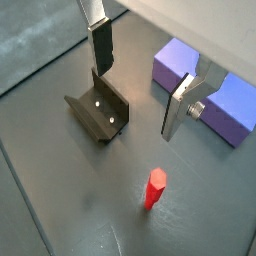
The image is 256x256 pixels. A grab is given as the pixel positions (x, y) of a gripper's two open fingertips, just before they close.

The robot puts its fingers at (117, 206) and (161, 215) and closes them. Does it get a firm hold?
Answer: No

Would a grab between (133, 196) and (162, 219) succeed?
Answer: No

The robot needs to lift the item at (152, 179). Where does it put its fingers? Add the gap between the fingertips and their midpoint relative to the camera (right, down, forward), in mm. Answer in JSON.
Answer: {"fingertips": [[140, 178], [168, 199]], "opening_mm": 44, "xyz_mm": [42, 66, 225]}

